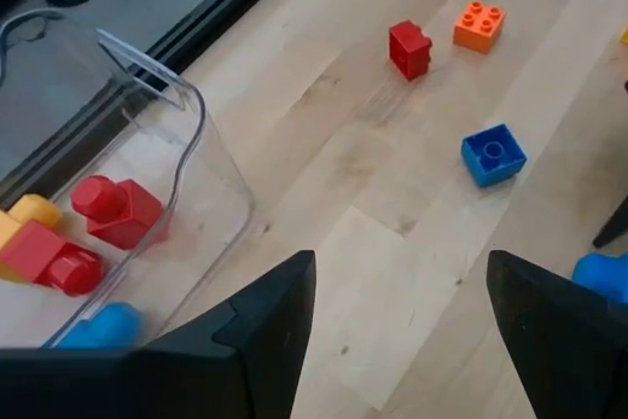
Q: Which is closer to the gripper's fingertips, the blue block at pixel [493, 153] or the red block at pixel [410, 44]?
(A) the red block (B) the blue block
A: (B) the blue block
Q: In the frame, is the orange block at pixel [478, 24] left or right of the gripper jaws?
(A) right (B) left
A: (A) right
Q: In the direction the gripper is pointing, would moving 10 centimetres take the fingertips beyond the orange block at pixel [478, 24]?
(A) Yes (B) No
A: (B) No
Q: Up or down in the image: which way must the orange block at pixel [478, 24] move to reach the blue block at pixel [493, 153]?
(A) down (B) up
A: (A) down
